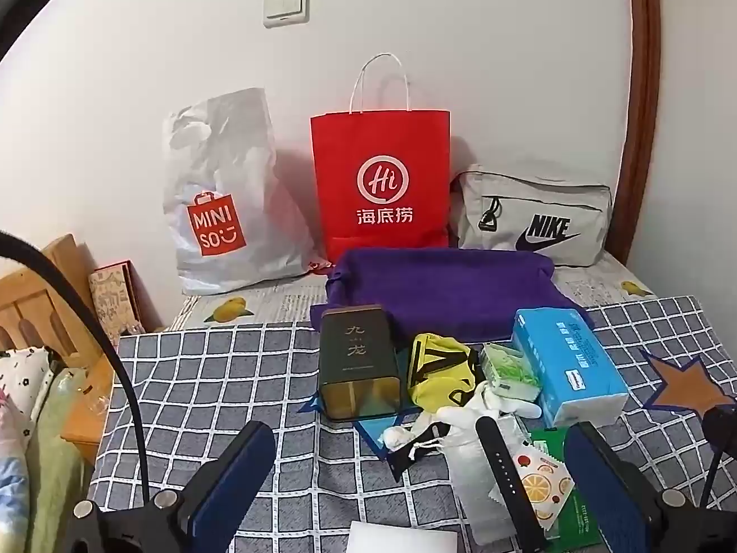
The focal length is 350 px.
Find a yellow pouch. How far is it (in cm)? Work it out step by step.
Pixel: (443, 367)
Edges: (408, 368), (476, 381)
Size in the image = sqrt((476 - 408)**2 + (381 - 368)**2) = 69 px
Actual size ~ 7.8 cm
Depth = focal length * actual size / size in the image = 350 * 7.8 / 69 = 39.6 cm
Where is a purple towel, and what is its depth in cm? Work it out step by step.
Pixel: (446, 291)
Edges: (327, 293), (564, 295)
Size in the image = sqrt((564 - 327)**2 + (295 - 293)**2) = 237 px
Actual size ~ 34.9 cm
Depth = focal length * actual size / size in the image = 350 * 34.9 / 237 = 51.5 cm
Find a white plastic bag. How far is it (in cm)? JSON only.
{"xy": [240, 230], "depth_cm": 46.3}
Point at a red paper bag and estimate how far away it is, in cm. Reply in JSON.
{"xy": [380, 164], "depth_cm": 52.1}
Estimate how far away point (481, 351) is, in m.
0.40
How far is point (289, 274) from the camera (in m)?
0.56
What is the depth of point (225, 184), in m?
0.42
